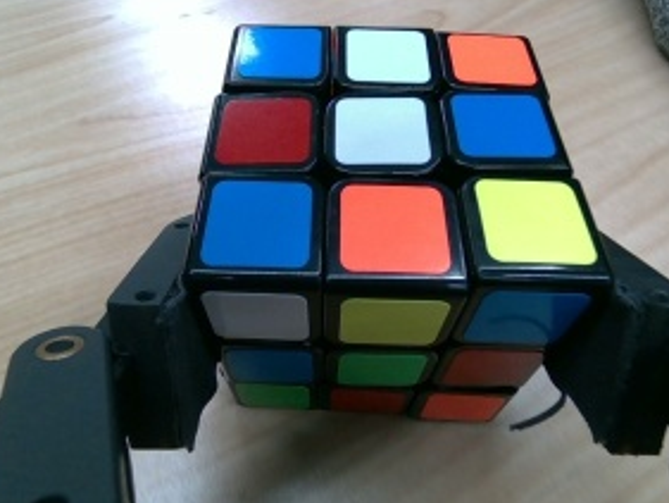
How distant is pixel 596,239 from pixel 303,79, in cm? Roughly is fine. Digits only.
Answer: 5
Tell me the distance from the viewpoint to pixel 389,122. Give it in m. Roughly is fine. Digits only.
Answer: 0.08
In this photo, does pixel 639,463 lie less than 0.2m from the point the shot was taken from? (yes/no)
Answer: yes
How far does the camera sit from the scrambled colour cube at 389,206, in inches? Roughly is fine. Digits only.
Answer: 3
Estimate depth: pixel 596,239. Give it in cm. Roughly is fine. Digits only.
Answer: 7
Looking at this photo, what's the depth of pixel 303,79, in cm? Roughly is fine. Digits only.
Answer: 9
